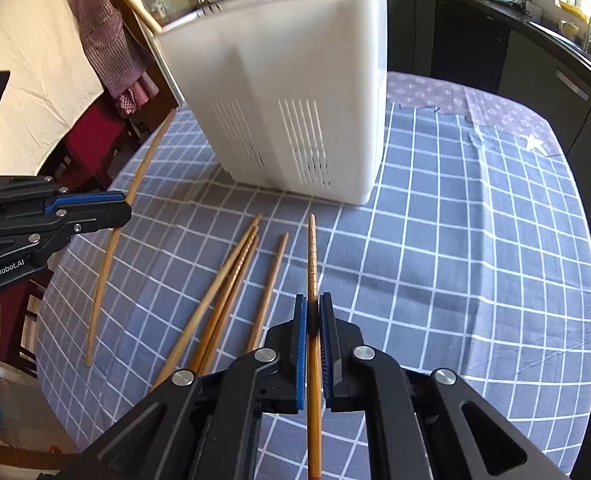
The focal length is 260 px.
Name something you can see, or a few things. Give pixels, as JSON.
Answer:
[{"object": "darker chopstick", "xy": [311, 253]}]

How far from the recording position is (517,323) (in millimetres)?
129

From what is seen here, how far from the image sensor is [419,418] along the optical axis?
5.9cm

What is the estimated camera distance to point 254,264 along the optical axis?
0.646 ft

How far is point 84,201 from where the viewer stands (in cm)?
11.9

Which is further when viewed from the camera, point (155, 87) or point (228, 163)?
point (155, 87)

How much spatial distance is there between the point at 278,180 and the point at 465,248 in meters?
0.16

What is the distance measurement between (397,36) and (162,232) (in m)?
1.75

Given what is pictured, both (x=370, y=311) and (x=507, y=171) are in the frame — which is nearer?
(x=370, y=311)

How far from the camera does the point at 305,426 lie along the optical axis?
5.22 inches

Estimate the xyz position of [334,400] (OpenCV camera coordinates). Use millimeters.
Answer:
(11, 47, 66)

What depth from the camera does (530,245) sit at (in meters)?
0.15

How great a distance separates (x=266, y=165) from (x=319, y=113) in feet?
0.25

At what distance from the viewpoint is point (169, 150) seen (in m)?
0.31

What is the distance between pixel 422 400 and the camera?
0.06 metres

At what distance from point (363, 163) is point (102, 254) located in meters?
0.29

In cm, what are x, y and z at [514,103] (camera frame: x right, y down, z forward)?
(31.8, -20.3, 24.3)

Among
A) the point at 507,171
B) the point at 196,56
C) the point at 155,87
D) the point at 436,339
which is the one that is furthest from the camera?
the point at 155,87
